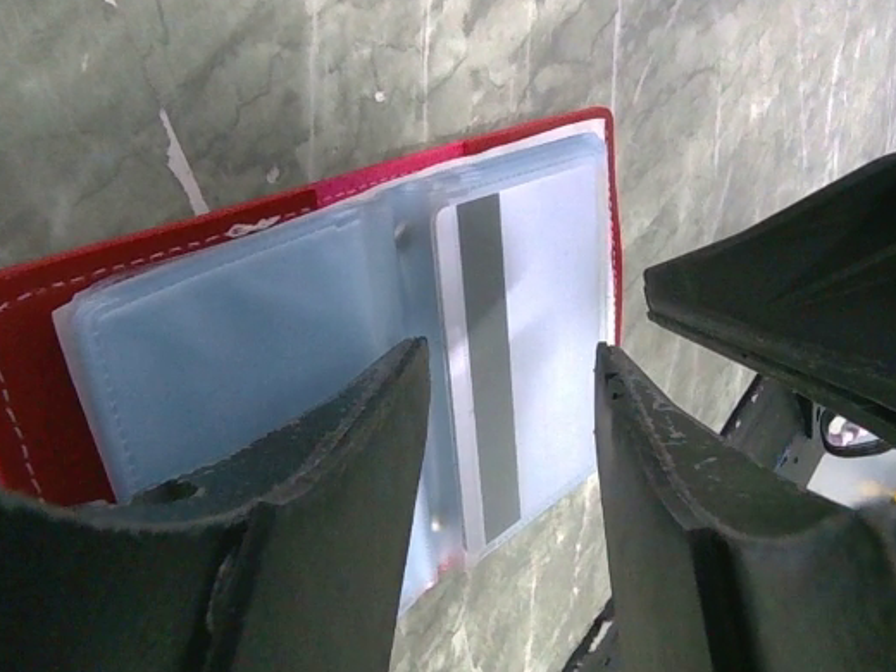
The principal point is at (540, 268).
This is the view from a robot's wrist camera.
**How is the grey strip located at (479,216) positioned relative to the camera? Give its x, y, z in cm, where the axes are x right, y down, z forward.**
[-1.3, -1.1, 15.9]

